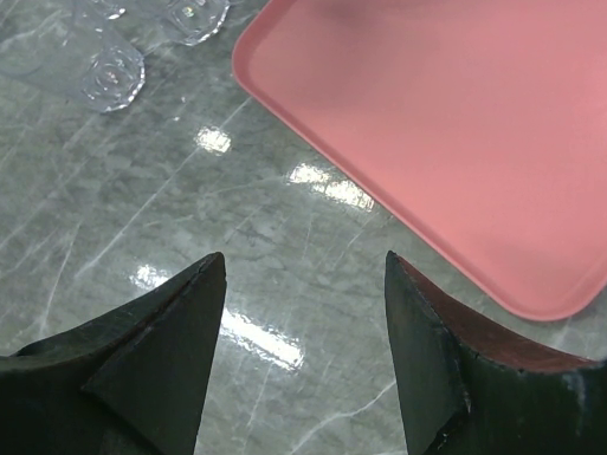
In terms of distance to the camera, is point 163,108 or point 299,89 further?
point 163,108

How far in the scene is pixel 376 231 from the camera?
319 mm

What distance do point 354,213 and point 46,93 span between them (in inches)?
12.72

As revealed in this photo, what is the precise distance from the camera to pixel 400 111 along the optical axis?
1.061 ft

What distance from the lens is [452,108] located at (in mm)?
312

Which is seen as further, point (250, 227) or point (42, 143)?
point (42, 143)

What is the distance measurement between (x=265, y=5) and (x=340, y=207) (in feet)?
0.60

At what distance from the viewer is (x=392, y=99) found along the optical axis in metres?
0.33

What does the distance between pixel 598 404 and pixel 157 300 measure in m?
0.09

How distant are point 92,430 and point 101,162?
0.38 m

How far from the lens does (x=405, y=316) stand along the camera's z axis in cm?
10.9

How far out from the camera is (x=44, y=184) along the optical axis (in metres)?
0.42

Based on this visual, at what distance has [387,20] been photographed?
1.105ft

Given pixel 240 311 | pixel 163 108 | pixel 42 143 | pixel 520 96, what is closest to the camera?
pixel 520 96

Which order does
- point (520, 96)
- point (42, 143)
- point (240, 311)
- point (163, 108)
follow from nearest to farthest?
point (520, 96) → point (240, 311) → point (163, 108) → point (42, 143)

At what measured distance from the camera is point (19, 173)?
43.6cm

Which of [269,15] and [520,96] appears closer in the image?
[520,96]

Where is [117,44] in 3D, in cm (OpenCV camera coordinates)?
(-16.9, -16.7, 42.1)

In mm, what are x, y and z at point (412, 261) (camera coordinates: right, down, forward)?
(72, 23, 309)

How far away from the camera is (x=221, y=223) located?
35.9 centimetres

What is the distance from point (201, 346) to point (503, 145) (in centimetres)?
25.0

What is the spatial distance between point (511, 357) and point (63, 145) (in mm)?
443

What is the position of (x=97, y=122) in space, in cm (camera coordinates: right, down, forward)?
(-18.3, -9.4, 41.5)
